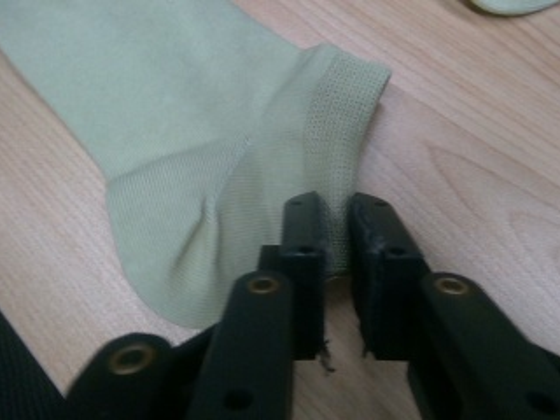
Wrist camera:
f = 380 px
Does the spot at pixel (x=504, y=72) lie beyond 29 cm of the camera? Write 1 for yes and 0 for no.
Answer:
0
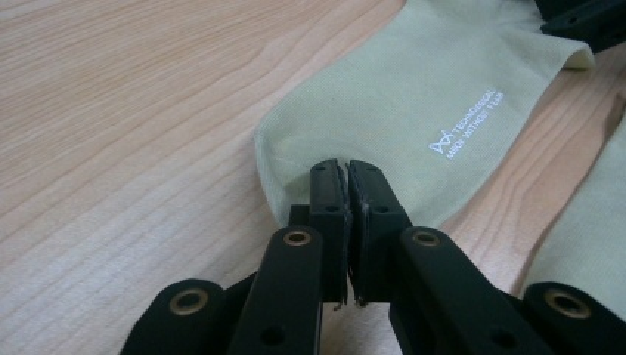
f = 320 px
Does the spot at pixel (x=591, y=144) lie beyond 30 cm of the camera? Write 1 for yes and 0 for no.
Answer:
0
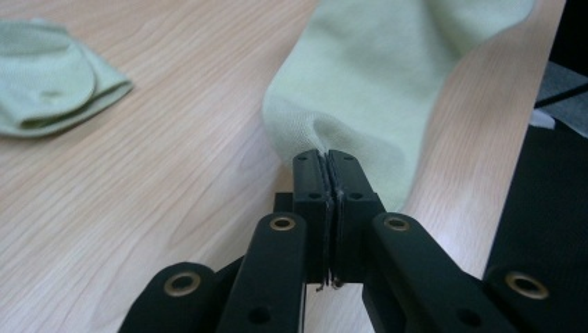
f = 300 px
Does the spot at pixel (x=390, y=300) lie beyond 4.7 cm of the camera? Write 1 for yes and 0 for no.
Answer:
1
